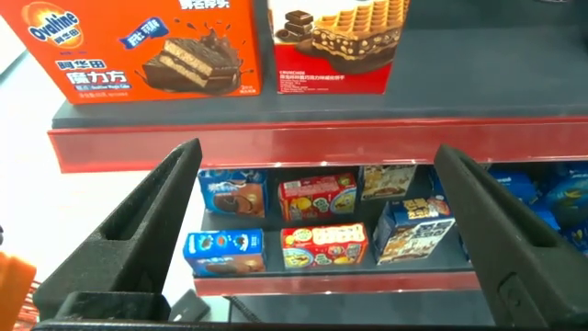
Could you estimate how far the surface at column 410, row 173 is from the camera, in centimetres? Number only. 58.6
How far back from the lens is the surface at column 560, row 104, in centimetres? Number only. 25.2
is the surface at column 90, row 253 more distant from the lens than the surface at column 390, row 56 no
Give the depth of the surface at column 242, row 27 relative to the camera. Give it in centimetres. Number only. 21.7
